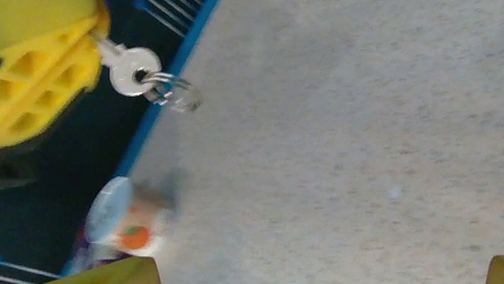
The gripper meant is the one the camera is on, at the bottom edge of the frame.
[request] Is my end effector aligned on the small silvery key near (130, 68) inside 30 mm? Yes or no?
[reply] No
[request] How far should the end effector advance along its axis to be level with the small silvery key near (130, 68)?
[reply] 69 mm
